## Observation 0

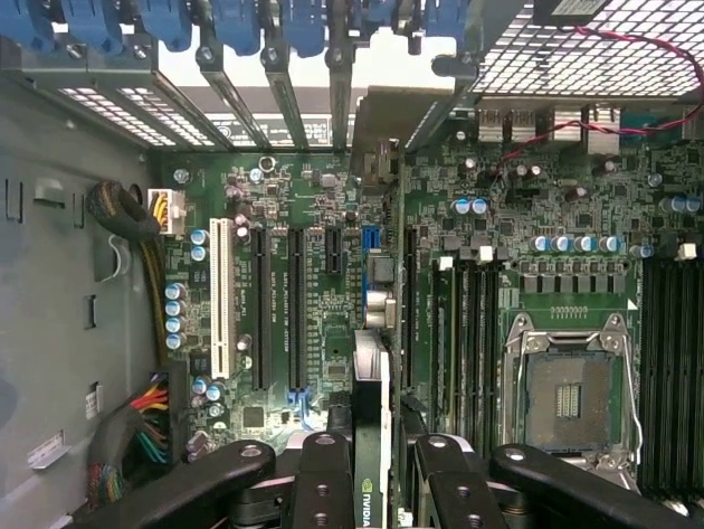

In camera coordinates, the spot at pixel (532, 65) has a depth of 17.9 cm.
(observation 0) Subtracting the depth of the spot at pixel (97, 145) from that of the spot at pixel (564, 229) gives 6.0 cm.
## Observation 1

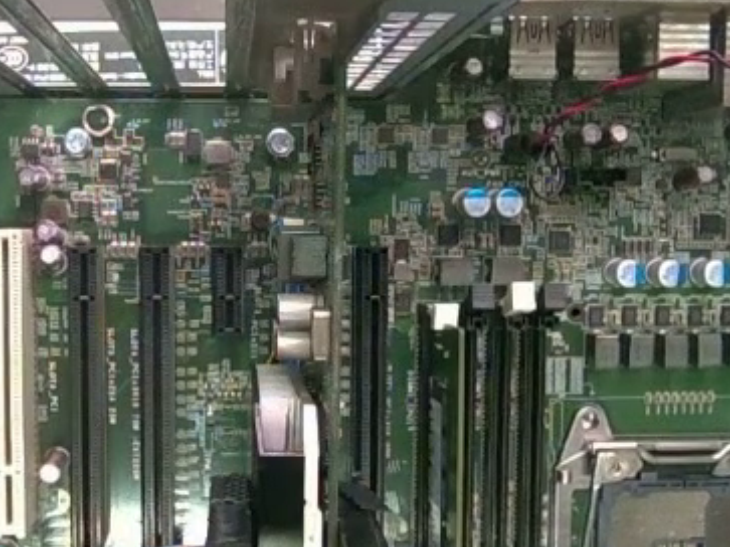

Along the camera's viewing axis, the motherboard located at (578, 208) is 24.5 cm out.
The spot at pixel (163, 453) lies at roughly 22.8 cm from the camera.
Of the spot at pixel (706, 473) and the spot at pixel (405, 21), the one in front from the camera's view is the spot at pixel (405, 21).
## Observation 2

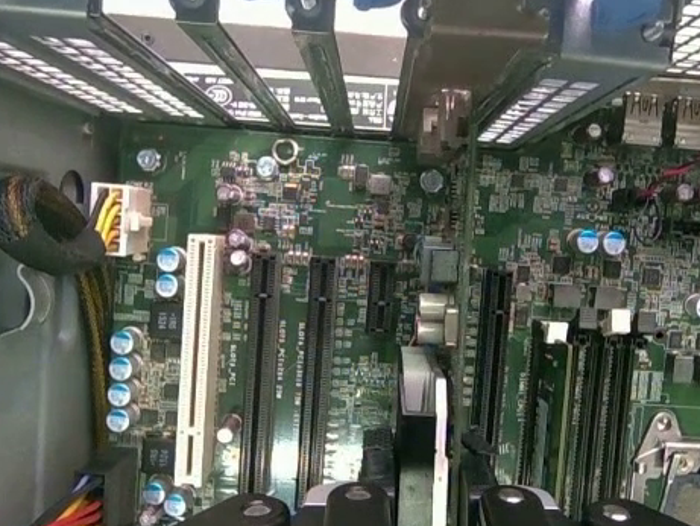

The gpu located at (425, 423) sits 13.8 cm from the camera.
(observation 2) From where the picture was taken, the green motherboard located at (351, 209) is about 21.5 cm away.
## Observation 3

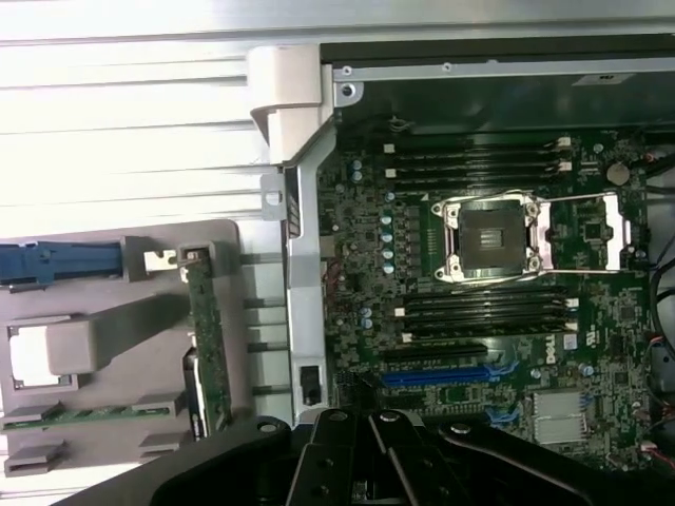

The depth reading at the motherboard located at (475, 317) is 35.8 cm.
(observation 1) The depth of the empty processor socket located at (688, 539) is 25.6 cm.
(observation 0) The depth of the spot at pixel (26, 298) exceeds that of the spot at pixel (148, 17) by 2.6 cm.
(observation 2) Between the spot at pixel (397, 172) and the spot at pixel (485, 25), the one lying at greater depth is the spot at pixel (397, 172).
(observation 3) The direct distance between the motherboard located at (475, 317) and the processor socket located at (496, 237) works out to 7.1 cm.
